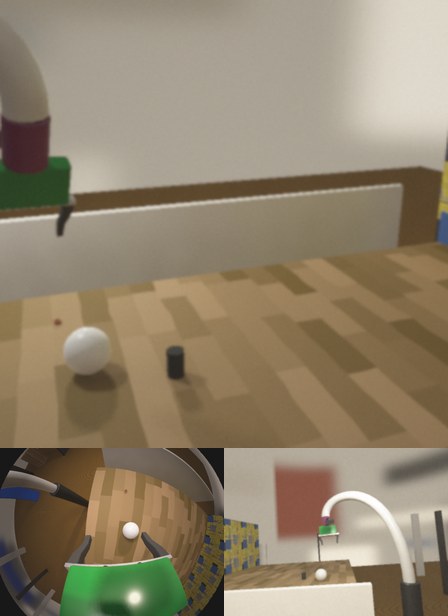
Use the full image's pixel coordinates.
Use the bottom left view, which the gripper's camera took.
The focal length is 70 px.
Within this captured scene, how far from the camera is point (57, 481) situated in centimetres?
93.4

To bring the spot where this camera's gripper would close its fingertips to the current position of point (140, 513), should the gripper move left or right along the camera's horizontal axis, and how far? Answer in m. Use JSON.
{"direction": "right", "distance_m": 0.132}

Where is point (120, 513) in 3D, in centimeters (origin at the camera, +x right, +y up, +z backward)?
(4.2, 8.5, -34.0)

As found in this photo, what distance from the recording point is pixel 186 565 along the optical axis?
0.399 m

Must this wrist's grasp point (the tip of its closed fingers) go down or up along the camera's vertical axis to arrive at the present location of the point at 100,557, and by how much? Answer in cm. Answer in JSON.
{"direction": "down", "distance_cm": 12.9}

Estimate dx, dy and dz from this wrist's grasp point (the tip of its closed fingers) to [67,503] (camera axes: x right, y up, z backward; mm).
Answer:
(-749, 485, -895)

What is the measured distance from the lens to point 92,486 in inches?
12.50

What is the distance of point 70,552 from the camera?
1180mm

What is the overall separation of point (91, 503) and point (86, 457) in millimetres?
1435

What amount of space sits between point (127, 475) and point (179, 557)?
662mm

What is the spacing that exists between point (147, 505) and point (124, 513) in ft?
0.414

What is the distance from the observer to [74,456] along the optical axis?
822 millimetres

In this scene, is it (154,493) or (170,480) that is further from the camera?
(170,480)

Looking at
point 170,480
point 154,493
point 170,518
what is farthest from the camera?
point 170,480

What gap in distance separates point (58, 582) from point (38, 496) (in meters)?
2.347

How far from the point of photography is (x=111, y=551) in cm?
37.6

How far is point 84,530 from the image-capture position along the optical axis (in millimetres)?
1098

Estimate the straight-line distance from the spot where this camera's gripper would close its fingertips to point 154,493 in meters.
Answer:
0.356

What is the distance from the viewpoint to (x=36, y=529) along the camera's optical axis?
112.4 centimetres

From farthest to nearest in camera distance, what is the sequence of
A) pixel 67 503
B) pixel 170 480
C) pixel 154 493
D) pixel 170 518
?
pixel 67 503 → pixel 170 480 → pixel 170 518 → pixel 154 493

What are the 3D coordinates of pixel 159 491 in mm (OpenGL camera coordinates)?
(266, 225, -309)

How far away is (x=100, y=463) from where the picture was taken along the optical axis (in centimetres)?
88.0

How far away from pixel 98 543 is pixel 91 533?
0.203 feet

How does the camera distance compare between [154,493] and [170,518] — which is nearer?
[154,493]

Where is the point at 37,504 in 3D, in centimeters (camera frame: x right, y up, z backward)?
(-174.4, 65.0, -101.4)

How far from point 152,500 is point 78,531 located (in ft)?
3.592
